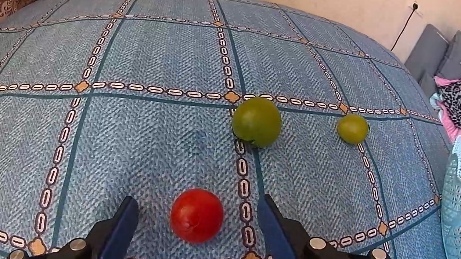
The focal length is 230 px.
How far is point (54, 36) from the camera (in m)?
0.207
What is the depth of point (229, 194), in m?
0.140
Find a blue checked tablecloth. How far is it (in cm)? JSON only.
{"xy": [145, 137], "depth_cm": 15.1}
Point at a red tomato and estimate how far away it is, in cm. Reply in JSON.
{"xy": [197, 215], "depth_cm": 10.8}
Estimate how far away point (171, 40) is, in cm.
22.1
